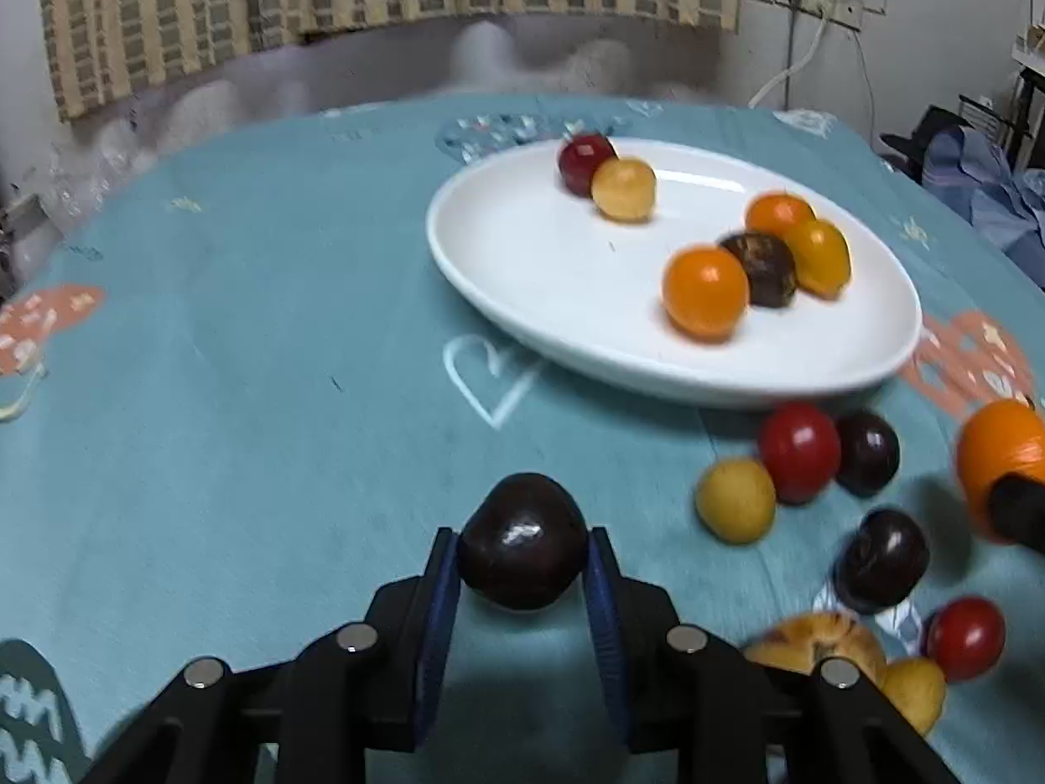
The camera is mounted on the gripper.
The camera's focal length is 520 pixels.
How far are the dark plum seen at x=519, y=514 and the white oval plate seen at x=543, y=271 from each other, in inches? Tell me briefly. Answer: About 6.6 in.
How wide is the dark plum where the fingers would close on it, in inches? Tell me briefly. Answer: 1.1 in wide.
